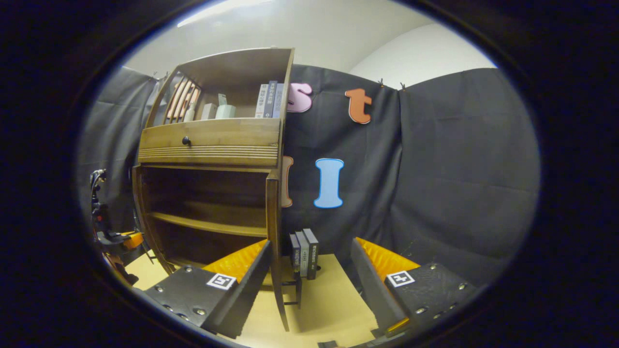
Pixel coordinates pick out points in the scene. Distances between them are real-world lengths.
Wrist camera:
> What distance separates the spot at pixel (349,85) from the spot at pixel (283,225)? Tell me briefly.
I'd say 0.978 m.
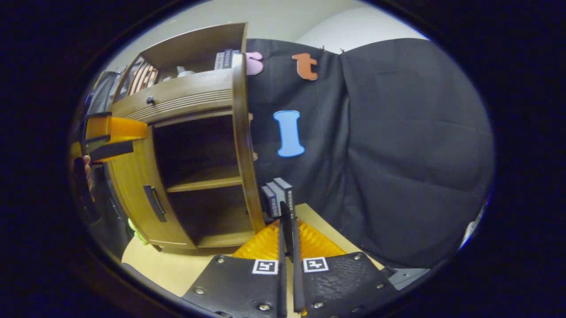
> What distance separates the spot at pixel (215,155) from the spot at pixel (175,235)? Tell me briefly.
I'd say 0.433 m.
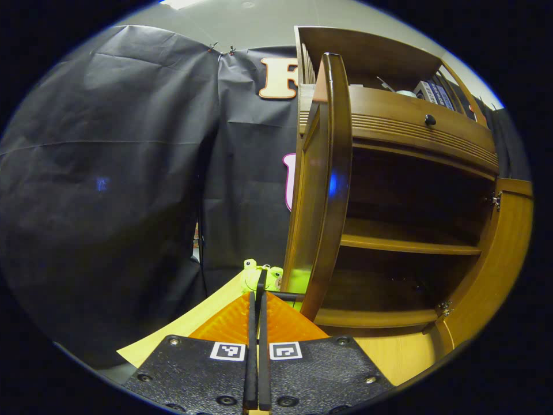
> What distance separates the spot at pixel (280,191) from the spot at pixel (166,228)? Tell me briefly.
I'd say 0.430 m.
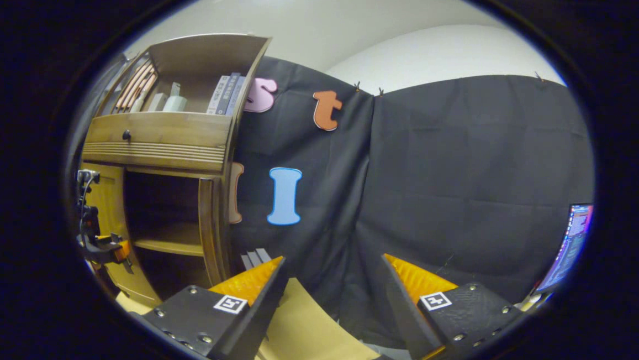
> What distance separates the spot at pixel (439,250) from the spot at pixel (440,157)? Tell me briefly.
I'd say 0.426 m.
